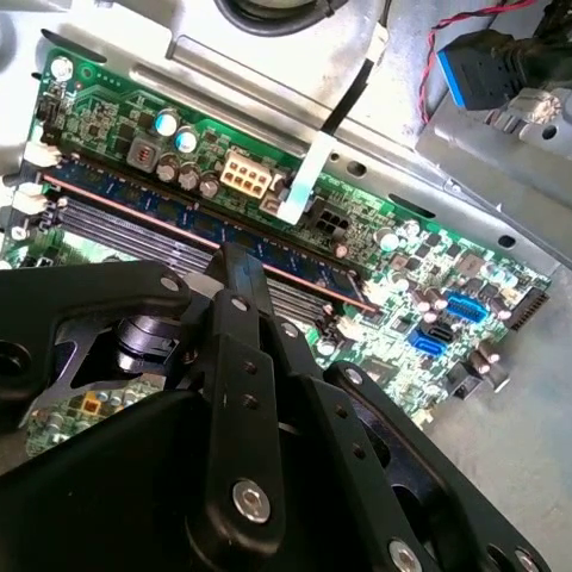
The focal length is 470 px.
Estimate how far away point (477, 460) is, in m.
0.232
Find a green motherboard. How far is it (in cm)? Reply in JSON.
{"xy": [442, 297], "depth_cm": 22.0}
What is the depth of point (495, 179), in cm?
14.6
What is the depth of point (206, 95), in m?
0.189
